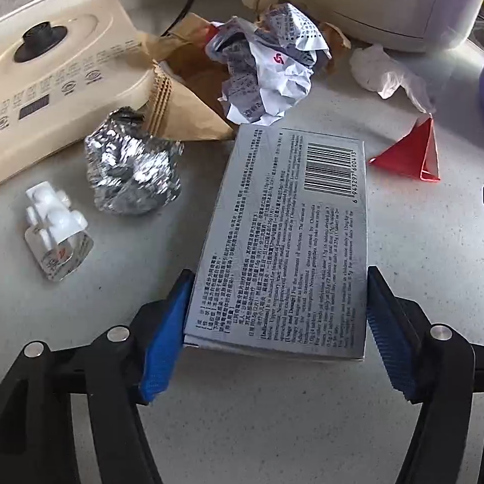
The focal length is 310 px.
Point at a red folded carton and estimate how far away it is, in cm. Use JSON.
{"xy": [409, 152], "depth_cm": 15.7}
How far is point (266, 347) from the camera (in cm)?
9.3
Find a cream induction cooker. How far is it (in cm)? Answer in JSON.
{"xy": [41, 89], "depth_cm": 15.4}
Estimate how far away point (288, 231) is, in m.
0.119
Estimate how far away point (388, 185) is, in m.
0.164
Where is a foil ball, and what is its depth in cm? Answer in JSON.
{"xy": [132, 170], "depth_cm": 12.1}
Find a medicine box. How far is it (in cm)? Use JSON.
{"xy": [280, 245], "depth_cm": 11.5}
